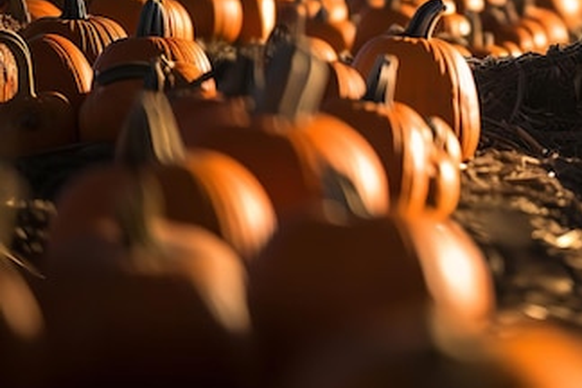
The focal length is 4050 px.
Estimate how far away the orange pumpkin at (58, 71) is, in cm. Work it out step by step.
Edges: (24, 38), (80, 106)
Real size ≈ 30.2 cm
Size in pixels = √((80 - 24)² + (106 - 38)²) = 88 px
Depth = focal length · real size / size in pixels = 4050 · 30.2 / 88 = 1389.9 cm
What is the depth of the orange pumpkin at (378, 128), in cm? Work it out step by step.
Edges: (336, 98), (417, 213)
Real size ≈ 34.7 cm
Size in pixels = √((417 - 336)² + (213 - 98)²) = 141 px
Depth = focal length · real size / size in pixels = 4050 · 34.7 / 141 = 996.7 cm
